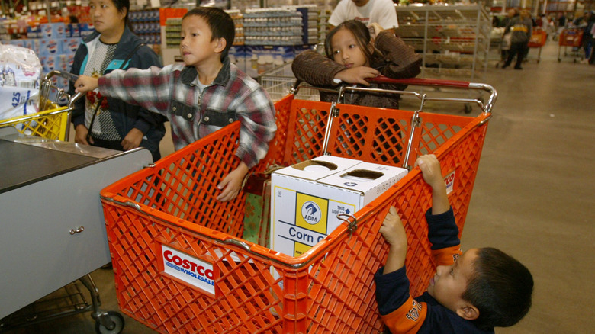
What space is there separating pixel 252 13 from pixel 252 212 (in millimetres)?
5523

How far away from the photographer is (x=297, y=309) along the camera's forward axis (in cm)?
94

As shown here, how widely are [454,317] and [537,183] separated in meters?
3.23

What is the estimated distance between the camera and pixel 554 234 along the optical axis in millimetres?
3076

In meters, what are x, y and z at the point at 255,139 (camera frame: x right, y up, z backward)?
(-0.19, 0.12, -1.91)

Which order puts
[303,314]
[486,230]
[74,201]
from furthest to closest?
[486,230] → [74,201] → [303,314]

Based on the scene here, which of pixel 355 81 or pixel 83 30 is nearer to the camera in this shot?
pixel 355 81

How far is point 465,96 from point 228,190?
7.23 meters

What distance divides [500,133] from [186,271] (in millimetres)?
5552

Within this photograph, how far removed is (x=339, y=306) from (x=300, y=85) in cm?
163

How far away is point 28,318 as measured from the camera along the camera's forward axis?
2.00 meters

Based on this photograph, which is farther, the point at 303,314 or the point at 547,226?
the point at 547,226

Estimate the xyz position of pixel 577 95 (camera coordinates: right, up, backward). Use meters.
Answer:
(5.42, 1.38, -8.39)

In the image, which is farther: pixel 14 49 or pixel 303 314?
pixel 14 49

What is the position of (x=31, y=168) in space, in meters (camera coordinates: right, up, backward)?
(-0.77, 0.00, -1.26)

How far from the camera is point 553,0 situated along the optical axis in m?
34.3

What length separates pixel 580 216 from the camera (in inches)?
132

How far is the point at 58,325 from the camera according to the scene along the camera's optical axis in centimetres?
214

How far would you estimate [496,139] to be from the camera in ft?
17.9

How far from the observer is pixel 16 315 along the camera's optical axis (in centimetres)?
209

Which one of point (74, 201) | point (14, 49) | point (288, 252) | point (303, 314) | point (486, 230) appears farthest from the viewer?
point (486, 230)

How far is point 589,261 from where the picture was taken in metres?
2.72

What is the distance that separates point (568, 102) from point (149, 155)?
8360mm
